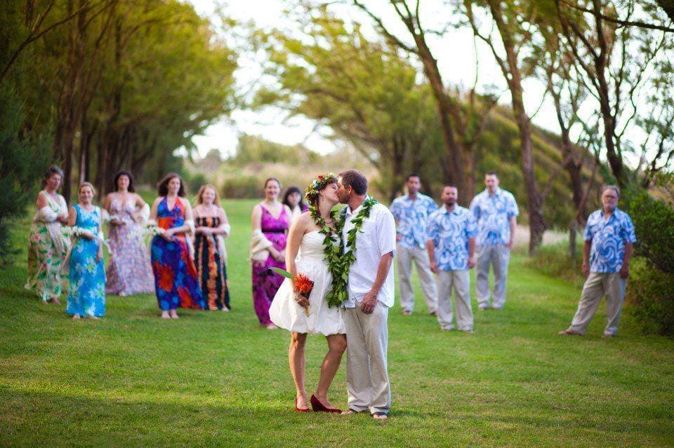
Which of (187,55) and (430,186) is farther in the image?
(430,186)

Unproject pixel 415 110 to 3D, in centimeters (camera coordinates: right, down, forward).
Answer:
(380, -553, 4128)

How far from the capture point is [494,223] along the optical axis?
50.2 feet

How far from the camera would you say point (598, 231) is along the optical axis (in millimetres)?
12047

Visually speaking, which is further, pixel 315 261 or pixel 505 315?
pixel 505 315

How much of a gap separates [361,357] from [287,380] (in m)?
1.76

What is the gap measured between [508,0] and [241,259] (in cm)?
981

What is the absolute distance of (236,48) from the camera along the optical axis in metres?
39.0

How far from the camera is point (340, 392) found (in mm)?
8516

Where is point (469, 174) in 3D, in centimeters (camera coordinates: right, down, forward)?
(412, -153, 2644)

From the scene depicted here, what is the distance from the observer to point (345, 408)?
25.5 feet

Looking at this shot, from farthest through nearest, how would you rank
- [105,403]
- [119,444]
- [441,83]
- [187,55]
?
[187,55], [441,83], [105,403], [119,444]

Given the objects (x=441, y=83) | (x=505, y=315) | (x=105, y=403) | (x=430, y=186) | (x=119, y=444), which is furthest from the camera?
(x=430, y=186)

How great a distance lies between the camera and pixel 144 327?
39.1 ft

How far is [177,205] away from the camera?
1310cm

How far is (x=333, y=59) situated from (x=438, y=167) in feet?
32.8

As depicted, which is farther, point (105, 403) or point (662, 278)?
point (662, 278)

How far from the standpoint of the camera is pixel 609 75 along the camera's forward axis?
1902cm

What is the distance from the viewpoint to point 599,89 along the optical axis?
16.9 m

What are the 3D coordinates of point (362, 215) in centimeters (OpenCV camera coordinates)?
(22, -7, 729)

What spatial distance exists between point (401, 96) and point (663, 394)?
32.7m

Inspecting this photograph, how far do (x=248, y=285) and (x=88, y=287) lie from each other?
616 centimetres

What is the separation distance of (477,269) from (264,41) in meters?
25.8
